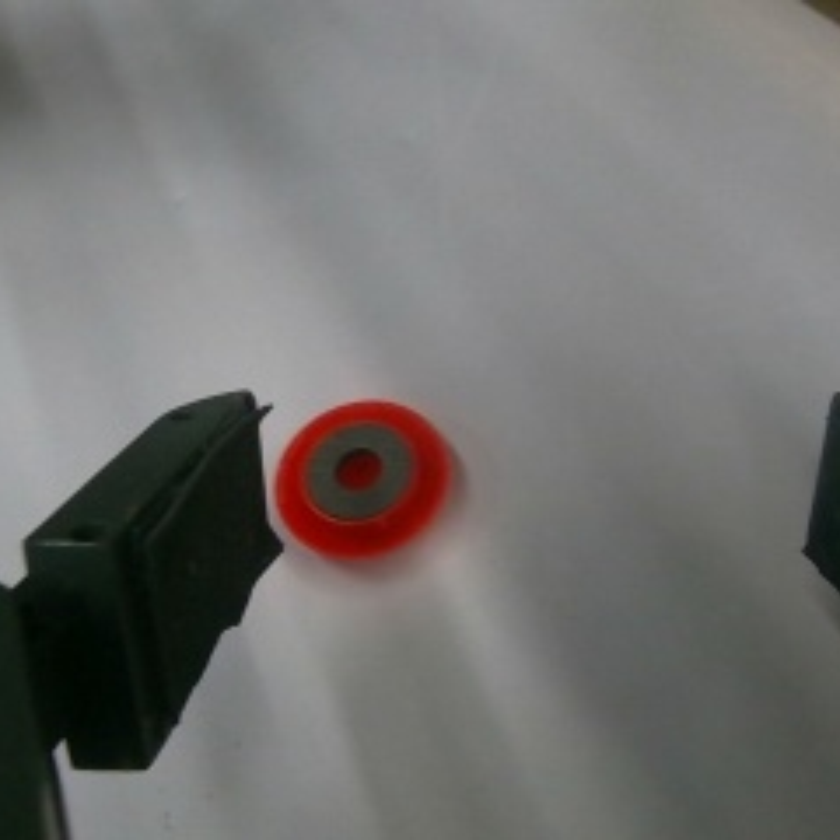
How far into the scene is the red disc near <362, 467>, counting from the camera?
around 12.7 cm
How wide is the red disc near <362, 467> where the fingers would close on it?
around 2.8 cm
